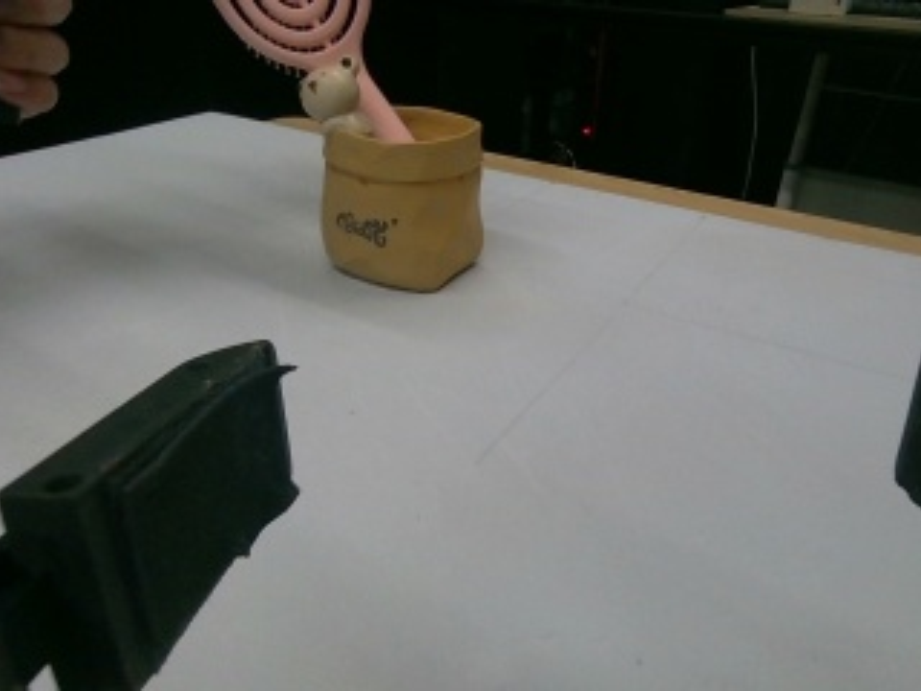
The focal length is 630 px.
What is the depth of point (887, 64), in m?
1.412
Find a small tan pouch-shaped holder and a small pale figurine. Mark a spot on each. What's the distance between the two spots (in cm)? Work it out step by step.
Small tan pouch-shaped holder: pixel (404, 188), depth ≈ 29.1 cm
Small pale figurine: pixel (332, 82), depth ≈ 28.5 cm
Difference across the image ≈ 5.7 cm
Depth difference = 29.1 − 28.5 = 0.6 cm
Total distance = √(difference across the image² + depth difference²) = √(5.7² + 0.6²) = 5.7 cm
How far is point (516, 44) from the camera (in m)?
1.566
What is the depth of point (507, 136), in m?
1.680
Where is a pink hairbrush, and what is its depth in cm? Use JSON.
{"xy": [306, 33], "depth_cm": 28.8}
